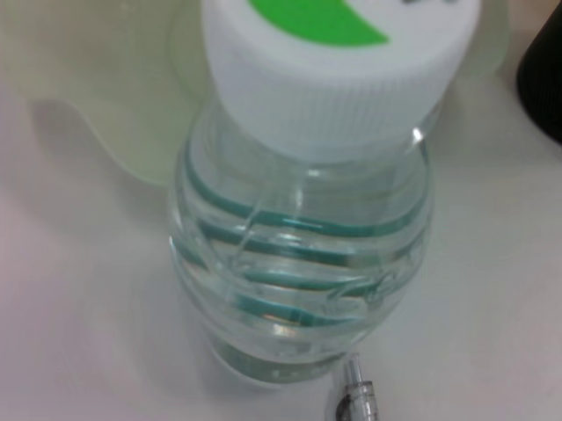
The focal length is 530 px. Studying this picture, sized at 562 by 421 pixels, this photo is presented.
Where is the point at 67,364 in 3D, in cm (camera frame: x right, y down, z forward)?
(-8.6, 6.2, 21.6)

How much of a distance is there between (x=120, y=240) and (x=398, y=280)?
124 mm

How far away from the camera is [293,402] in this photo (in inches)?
8.36

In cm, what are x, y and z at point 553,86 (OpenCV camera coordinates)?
(12.0, -5.5, 24.0)

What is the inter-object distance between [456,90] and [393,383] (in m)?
0.150

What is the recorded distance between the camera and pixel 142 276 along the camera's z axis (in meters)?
0.232

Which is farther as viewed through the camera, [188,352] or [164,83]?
[164,83]

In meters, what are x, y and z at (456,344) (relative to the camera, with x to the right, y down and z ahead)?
(0.073, 0.055, 0.224)

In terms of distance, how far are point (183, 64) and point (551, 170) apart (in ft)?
0.620

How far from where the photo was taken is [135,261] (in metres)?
0.234

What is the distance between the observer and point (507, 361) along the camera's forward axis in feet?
0.728

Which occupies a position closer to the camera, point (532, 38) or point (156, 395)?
point (156, 395)

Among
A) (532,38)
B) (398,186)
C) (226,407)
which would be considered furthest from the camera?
(532,38)

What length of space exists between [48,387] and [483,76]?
0.249 metres

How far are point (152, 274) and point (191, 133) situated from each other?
0.234ft

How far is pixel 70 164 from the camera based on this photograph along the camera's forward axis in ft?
0.829

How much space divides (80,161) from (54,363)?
0.305 ft

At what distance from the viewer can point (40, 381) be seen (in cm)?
21.3

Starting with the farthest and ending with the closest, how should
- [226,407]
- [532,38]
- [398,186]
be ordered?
[532,38] → [398,186] → [226,407]

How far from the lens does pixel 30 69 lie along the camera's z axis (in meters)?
0.248

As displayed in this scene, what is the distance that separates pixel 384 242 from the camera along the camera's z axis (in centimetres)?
23.6

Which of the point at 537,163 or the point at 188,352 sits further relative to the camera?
the point at 537,163

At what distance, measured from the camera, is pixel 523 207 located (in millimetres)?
250
